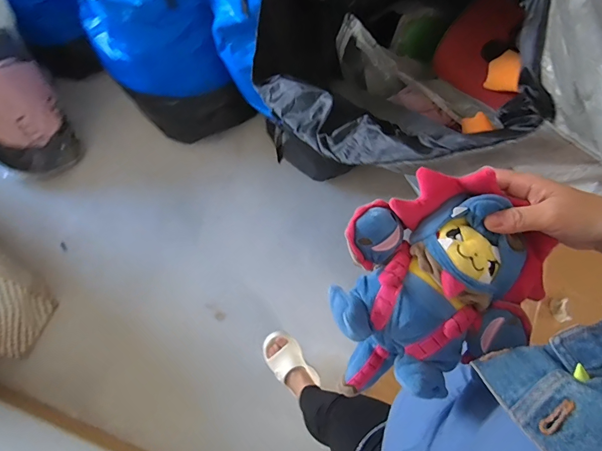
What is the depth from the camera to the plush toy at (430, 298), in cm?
36.5
